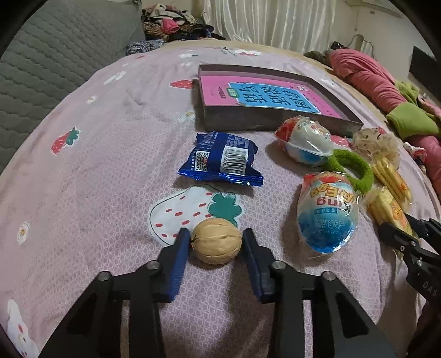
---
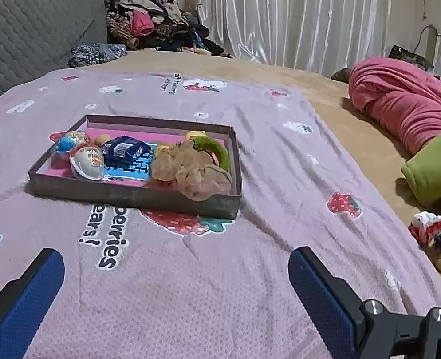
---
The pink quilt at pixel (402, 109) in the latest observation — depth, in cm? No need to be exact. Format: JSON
{"estimate_cm": 67}
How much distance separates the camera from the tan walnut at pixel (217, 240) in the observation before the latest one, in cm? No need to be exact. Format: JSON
{"estimate_cm": 10}
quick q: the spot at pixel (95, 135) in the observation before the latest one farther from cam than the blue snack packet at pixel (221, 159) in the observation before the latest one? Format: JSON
{"estimate": true}
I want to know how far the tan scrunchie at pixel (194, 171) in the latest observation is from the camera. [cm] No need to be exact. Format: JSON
{"estimate_cm": 32}
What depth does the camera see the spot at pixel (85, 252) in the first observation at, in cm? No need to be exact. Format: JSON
{"estimate_cm": 10}
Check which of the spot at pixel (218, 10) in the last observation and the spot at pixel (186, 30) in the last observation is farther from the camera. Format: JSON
{"estimate": "spot at pixel (218, 10) in the last observation"}
